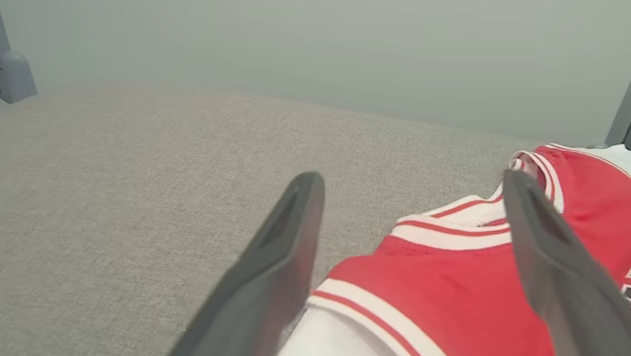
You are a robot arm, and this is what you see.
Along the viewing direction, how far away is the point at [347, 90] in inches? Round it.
Roughly 27 inches.
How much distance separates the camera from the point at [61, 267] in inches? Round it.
Roughly 10 inches.
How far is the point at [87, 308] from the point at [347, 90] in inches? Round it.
Roughly 21 inches.
